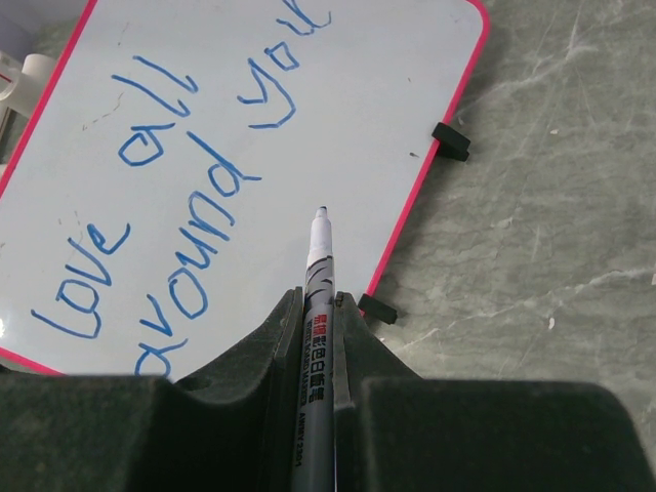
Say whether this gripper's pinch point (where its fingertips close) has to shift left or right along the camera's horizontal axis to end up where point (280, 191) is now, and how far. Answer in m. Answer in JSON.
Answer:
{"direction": "left", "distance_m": 0.035}

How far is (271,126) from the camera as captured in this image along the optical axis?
355mm

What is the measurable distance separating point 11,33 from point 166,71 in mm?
660

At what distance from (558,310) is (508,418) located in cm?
32.5

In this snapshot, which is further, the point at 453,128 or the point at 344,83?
the point at 453,128

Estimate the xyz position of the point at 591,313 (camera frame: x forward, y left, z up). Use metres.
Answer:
(0.307, -0.186, -0.047)

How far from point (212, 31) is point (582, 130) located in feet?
0.998

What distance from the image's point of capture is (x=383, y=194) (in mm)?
358

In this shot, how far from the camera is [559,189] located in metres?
0.339

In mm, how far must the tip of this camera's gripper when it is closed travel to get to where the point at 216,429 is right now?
112

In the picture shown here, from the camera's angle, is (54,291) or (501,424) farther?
(54,291)

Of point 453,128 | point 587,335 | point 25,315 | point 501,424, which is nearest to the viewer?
point 501,424

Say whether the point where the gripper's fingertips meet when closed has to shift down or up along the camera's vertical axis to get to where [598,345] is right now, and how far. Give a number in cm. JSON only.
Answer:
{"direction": "down", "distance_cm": 5.1}

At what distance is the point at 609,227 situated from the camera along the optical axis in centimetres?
31.7

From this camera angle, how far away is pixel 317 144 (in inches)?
14.04

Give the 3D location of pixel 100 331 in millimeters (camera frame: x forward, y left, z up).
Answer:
(344, 174, -66)

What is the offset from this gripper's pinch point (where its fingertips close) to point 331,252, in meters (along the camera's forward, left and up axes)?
(0.013, -0.004, 0.016)

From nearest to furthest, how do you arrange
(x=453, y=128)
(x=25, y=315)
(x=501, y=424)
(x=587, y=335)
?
1. (x=501, y=424)
2. (x=587, y=335)
3. (x=25, y=315)
4. (x=453, y=128)

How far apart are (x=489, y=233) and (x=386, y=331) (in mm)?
115

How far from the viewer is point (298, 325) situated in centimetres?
11.2

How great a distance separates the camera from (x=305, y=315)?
121mm

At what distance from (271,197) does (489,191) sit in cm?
17.8

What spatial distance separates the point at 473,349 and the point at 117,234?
28.7cm

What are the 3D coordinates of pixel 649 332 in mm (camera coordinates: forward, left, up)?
(289, -214, -58)

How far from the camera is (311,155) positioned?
356 millimetres

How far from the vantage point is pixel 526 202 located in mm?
347

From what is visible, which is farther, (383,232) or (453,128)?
(453,128)
